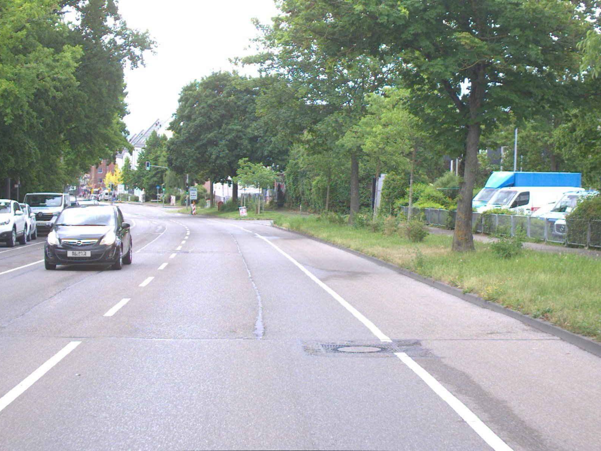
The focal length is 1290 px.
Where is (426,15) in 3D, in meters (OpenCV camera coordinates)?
(2.76, -4.55, 28.18)

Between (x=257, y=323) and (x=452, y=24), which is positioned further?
(x=452, y=24)

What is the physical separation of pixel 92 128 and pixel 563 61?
45907mm

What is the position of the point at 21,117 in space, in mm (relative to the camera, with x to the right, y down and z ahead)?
(-10658, -4118, 48964)

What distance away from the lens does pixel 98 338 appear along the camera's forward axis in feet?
47.2

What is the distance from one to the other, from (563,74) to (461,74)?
288 cm

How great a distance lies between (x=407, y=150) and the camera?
1944 inches

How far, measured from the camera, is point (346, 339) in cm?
1458

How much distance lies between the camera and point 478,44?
27208 millimetres

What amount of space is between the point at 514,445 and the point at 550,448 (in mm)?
278

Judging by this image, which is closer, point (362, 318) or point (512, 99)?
point (362, 318)

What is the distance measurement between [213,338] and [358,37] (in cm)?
1679

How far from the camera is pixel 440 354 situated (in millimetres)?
13200

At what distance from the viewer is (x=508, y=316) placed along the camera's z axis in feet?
57.8

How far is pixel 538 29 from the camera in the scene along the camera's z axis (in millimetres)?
27295

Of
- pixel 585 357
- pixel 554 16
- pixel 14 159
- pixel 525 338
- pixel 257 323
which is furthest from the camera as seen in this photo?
pixel 14 159

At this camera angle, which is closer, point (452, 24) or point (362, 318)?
point (362, 318)

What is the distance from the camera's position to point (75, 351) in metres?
13.0

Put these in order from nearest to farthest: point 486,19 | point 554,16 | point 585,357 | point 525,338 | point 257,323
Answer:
point 585,357
point 525,338
point 257,323
point 554,16
point 486,19

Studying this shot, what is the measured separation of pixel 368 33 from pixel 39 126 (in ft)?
97.0

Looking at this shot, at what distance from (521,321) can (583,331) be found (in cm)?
246

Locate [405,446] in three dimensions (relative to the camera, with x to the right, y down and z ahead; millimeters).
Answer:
(682, 1422, 8355)

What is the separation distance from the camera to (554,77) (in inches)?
1147
